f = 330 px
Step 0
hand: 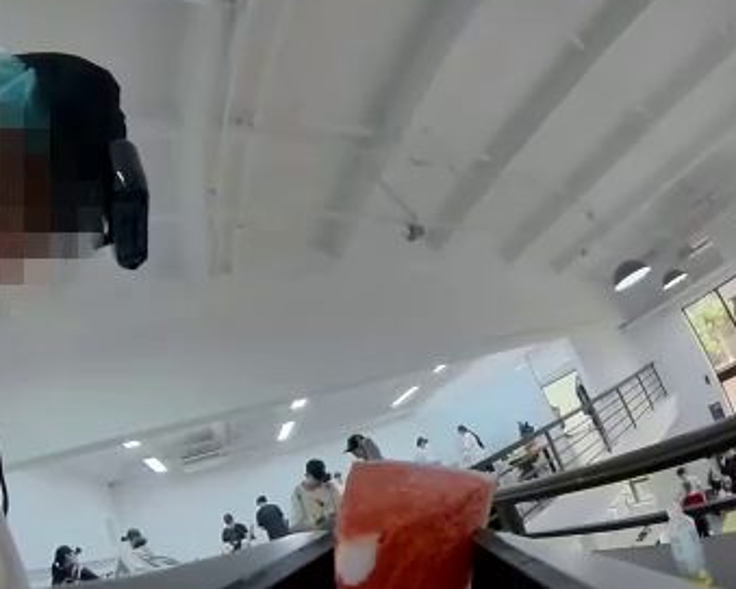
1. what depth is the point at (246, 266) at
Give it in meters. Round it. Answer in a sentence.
From where the picture was taken, the point at (246, 266) is about 3.2 meters away.
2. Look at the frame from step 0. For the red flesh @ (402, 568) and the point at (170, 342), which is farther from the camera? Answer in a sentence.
Of the red flesh @ (402, 568) and the point at (170, 342), the more remote from the camera is the point at (170, 342).
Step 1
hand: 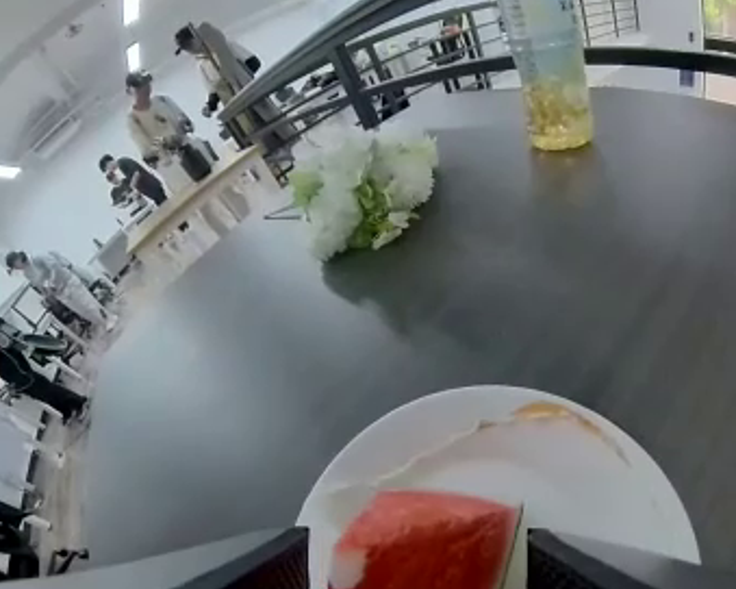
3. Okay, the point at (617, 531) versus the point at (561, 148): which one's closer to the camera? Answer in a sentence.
The point at (617, 531) and the point at (561, 148) differ in depth, and the closer of them is the point at (617, 531).
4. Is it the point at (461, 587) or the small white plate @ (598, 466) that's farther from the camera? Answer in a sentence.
Comparing the small white plate @ (598, 466) and the point at (461, 587), the more distant object is the small white plate @ (598, 466).
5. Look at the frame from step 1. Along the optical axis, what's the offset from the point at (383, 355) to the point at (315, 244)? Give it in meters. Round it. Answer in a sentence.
The range offset of the point at (315, 244) beyond the point at (383, 355) is 0.1 meters.
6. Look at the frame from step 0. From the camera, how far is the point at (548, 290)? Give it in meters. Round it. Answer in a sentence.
The distance between the lens and the point at (548, 290) is 5.3 meters.
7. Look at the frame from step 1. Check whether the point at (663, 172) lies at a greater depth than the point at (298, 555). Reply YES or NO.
YES.
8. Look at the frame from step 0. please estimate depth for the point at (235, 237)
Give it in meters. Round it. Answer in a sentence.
Along the camera's viewing axis, the point at (235, 237) is 2.8 meters out.
